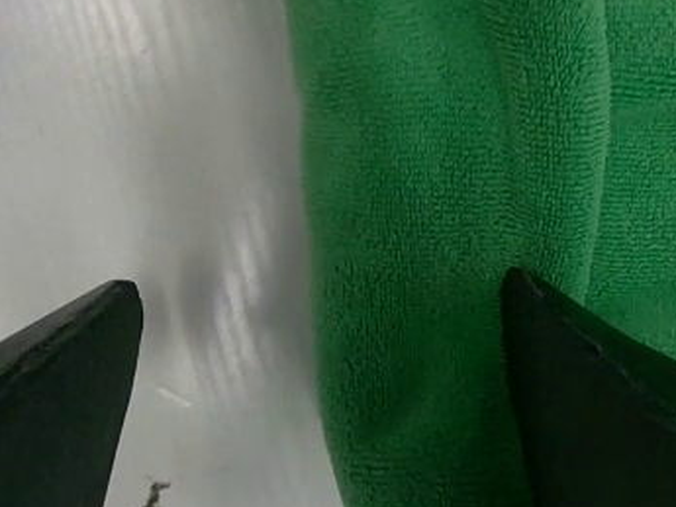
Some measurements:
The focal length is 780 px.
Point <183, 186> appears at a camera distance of 0.165 meters.
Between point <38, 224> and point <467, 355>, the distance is 0.096 meters.
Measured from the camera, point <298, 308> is 0.172 meters away.
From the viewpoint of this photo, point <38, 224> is 0.169 meters away.
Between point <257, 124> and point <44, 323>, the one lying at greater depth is point <257, 124>.
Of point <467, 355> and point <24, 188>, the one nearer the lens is point <467, 355>.
